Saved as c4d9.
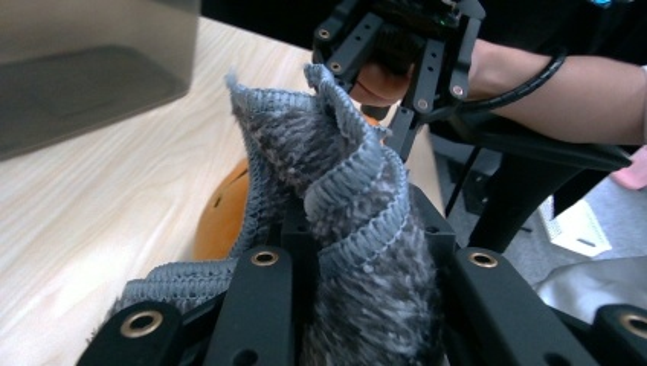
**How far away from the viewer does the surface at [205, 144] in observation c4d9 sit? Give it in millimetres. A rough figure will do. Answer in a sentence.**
Along the camera's viewing axis, the surface at [205, 144] in observation c4d9 is 299 mm out.

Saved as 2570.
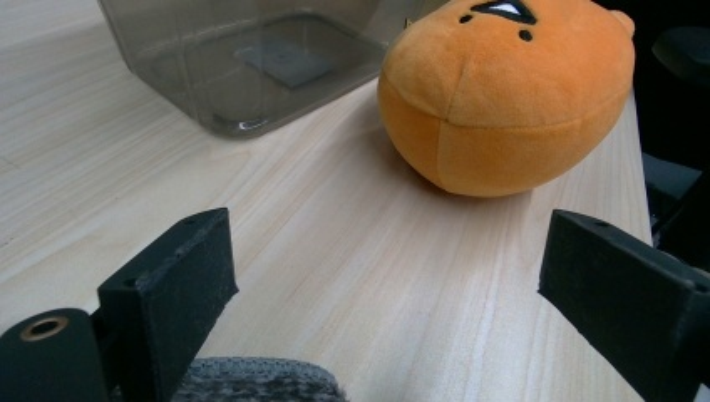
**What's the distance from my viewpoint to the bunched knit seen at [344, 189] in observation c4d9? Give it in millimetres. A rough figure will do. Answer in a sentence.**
The distance from the camera to the bunched knit seen at [344, 189] in observation c4d9 is 71 mm.

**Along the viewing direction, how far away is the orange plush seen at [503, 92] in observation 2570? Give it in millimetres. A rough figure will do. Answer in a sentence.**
The estimated depth of the orange plush seen at [503, 92] in observation 2570 from the camera is 148 mm.

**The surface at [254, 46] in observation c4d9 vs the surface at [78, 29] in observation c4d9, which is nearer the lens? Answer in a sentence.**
Comparing how far the surface at [254, 46] in observation c4d9 and the surface at [78, 29] in observation c4d9 are from the camera, the nearer is the surface at [78, 29] in observation c4d9.

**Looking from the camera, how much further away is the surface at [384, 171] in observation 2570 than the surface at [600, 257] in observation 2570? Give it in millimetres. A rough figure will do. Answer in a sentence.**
The surface at [384, 171] in observation 2570 is farther from the camera than the surface at [600, 257] in observation 2570 by 147 mm.

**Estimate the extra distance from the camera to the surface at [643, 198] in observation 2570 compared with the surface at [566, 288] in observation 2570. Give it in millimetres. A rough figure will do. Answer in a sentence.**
The depth of the surface at [643, 198] in observation 2570 exceeds that of the surface at [566, 288] in observation 2570 by 158 mm.

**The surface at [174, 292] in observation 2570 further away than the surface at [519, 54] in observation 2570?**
Nope.

